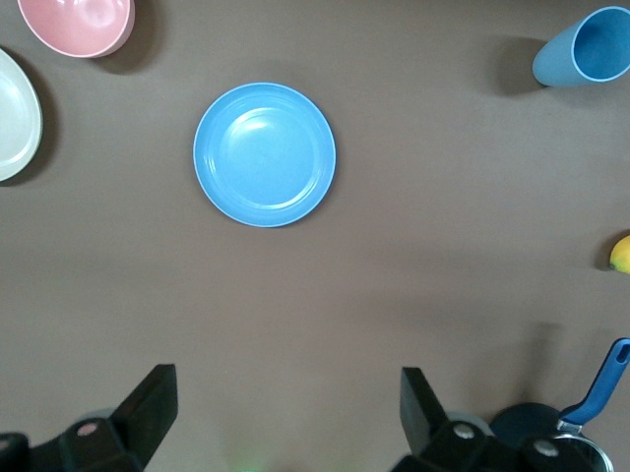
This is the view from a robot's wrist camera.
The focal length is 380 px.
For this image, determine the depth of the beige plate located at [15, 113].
21.1 in.
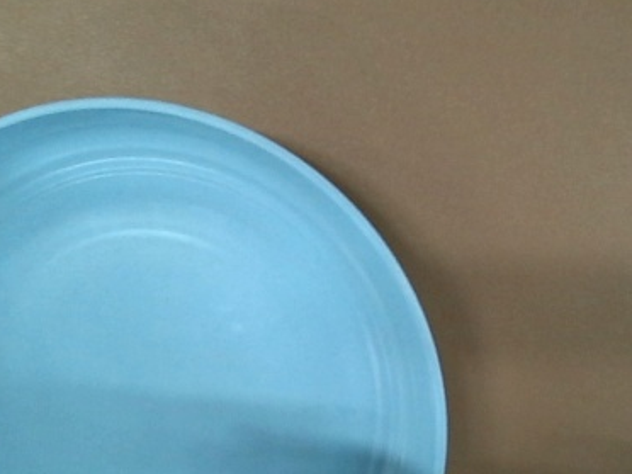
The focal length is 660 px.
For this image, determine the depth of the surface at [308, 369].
8.3 in.
